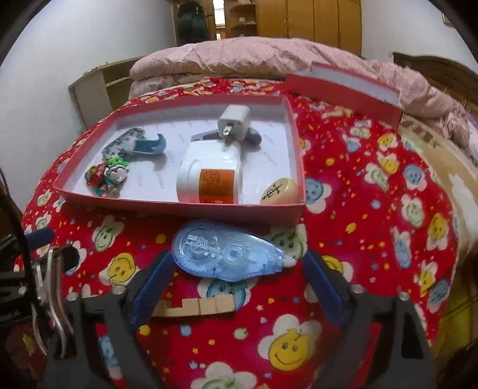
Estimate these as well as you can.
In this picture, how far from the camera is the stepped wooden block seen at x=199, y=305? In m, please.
0.100 m

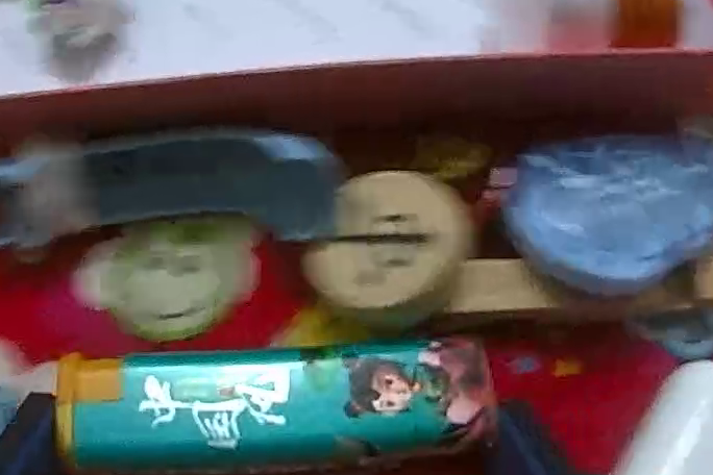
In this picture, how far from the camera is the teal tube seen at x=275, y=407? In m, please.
0.110 m

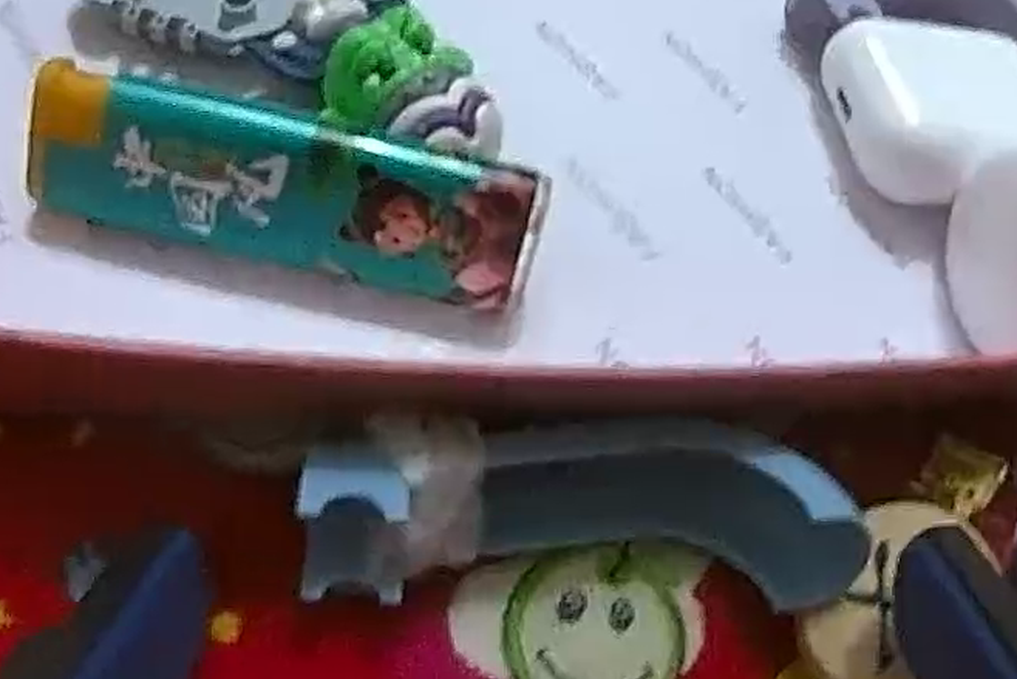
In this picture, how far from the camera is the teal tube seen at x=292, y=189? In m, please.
0.135 m

